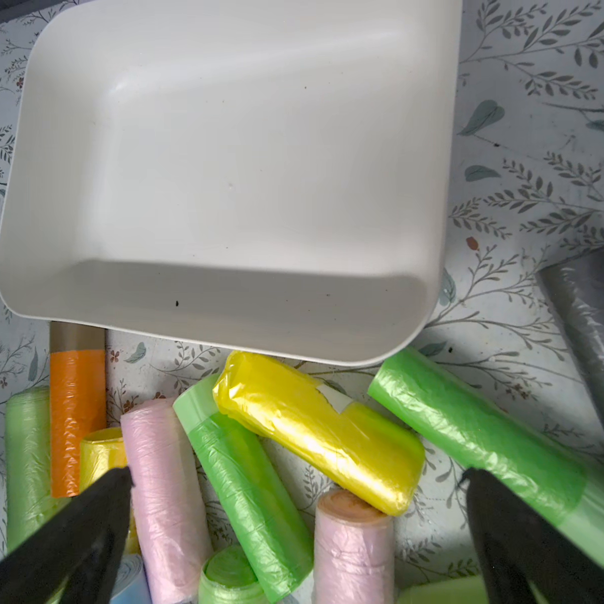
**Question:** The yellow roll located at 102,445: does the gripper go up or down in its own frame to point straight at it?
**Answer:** Down.

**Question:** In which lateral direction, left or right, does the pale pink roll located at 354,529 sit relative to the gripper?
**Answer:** Right.

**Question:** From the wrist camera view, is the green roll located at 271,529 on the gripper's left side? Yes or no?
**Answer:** Yes.

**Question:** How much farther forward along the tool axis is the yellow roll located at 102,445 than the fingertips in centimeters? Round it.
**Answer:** 13 centimeters.

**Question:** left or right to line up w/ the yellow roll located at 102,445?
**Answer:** Left.

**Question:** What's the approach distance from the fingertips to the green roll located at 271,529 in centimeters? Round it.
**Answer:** 8 centimeters.

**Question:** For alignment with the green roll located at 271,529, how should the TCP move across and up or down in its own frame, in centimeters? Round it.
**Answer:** Left 2 centimeters, down 15 centimeters.

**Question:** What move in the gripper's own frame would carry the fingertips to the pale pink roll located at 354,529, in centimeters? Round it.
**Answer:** Right 3 centimeters, down 12 centimeters, forward 6 centimeters.

